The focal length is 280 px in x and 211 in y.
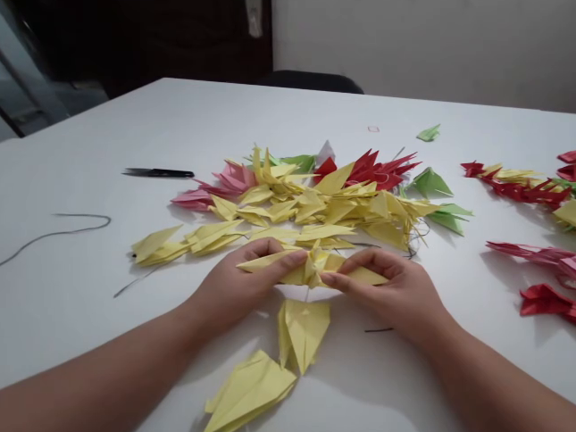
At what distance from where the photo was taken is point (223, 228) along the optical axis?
0.330m

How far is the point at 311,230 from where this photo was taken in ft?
1.092

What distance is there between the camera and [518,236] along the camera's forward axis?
1.116 feet

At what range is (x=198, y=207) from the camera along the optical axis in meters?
0.372

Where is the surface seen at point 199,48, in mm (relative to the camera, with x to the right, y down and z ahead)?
(-373, -962, 1342)

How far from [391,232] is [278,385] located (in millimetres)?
236

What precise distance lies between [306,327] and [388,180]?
298 millimetres

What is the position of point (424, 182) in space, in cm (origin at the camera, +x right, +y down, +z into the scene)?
(20.9, -6.8, 41.7)

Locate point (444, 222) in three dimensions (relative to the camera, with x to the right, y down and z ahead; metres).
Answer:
(0.211, 0.012, 0.360)

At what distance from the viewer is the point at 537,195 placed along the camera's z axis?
1.274 ft

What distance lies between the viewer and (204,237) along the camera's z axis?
32.5 cm

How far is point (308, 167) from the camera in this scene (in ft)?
1.475

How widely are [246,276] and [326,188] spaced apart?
8.57 inches

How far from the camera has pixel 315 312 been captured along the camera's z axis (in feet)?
0.769

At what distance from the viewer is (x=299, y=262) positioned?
237mm

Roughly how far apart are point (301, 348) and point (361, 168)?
32.6 centimetres

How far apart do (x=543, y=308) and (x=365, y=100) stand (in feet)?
2.550
